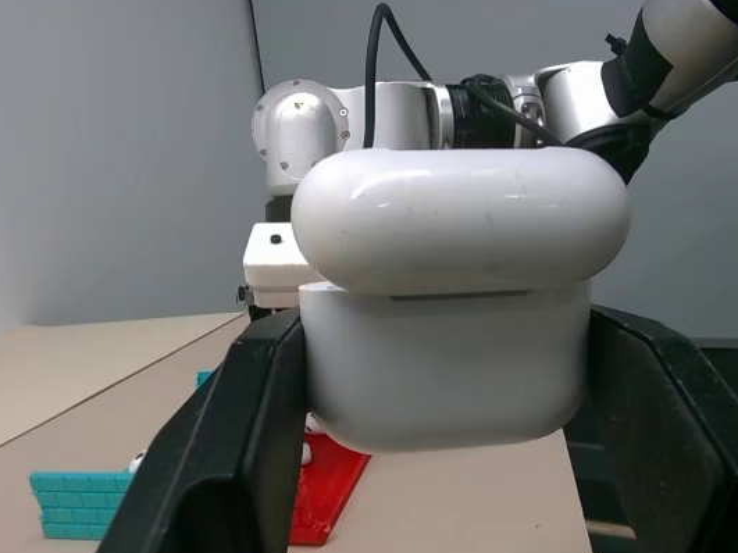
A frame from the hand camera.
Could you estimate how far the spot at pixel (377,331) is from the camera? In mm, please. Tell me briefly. Somewhere near 84 mm.
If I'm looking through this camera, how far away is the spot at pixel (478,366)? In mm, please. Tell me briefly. Close to 86 mm.
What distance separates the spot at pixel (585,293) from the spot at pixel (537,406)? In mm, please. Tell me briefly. approx 20 mm
